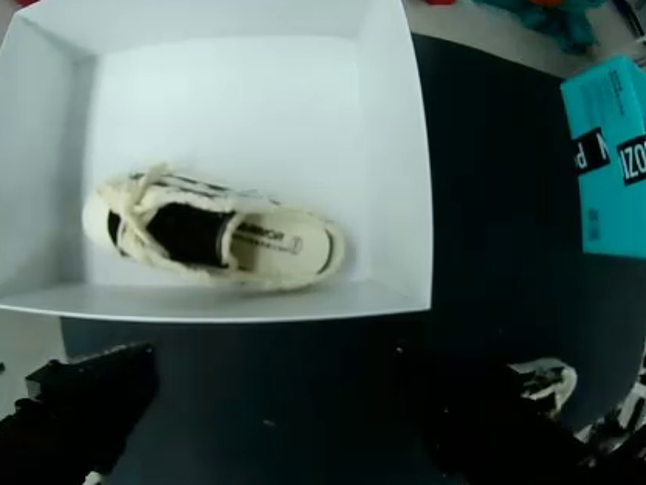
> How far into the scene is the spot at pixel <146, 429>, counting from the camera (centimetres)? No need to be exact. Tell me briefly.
The spot at pixel <146, 429> lies at roughly 32 cm from the camera.
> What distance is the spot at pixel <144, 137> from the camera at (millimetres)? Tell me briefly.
The range from the camera to the spot at pixel <144, 137> is 309 mm.
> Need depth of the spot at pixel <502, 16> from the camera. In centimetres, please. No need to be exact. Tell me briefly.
The range from the camera to the spot at pixel <502, 16> is 122 cm.
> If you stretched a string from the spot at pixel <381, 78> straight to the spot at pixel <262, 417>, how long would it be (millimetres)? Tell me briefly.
The spot at pixel <381, 78> and the spot at pixel <262, 417> are 387 mm apart.
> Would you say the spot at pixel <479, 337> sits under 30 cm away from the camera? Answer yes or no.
no
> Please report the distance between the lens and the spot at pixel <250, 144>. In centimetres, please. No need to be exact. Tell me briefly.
Along the camera's viewing axis, the spot at pixel <250, 144> is 33 cm out.
